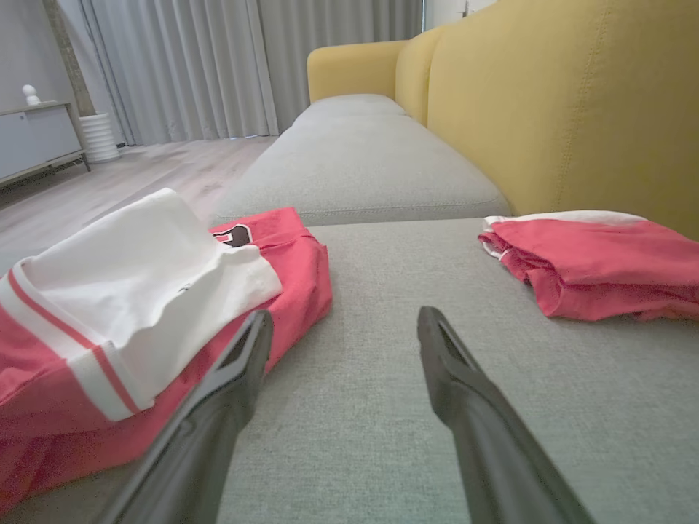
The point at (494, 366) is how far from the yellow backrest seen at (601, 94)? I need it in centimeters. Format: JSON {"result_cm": 47.4}
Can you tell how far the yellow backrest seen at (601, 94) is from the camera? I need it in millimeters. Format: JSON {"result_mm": 497}
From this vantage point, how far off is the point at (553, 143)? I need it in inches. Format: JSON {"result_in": 22.0}
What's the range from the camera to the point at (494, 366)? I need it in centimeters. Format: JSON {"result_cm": 21.7}
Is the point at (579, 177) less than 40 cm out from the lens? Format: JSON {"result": false}
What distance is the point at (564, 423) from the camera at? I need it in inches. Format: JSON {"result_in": 7.2}
